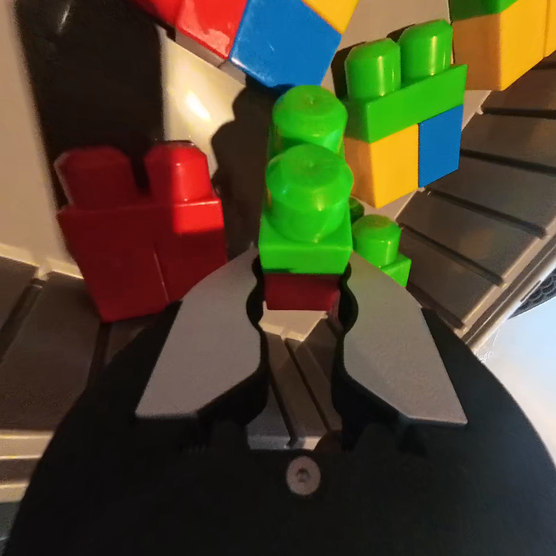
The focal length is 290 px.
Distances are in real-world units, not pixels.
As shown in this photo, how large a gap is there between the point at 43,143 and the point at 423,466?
177mm

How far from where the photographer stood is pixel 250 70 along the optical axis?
0.111 metres

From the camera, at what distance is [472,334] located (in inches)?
6.32

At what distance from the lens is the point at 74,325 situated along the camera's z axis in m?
0.144

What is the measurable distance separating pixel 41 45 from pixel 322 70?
0.109 metres

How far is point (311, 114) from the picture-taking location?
0.094 m

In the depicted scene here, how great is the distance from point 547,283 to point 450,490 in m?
0.342

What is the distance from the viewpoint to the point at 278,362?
0.210 m

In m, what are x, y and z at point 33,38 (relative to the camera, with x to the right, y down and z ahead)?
(-0.092, -0.091, 0.117)

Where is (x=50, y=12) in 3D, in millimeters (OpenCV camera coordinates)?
(-84, -100, 114)

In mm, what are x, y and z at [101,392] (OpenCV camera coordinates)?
(-39, 25, 70)

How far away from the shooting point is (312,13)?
107mm

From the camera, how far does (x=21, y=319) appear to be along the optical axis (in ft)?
0.443

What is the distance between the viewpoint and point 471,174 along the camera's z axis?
184 millimetres

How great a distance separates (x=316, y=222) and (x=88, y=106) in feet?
0.387

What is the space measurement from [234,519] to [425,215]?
0.692ft

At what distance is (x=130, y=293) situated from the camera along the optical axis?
149 millimetres

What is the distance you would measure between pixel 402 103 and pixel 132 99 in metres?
0.128
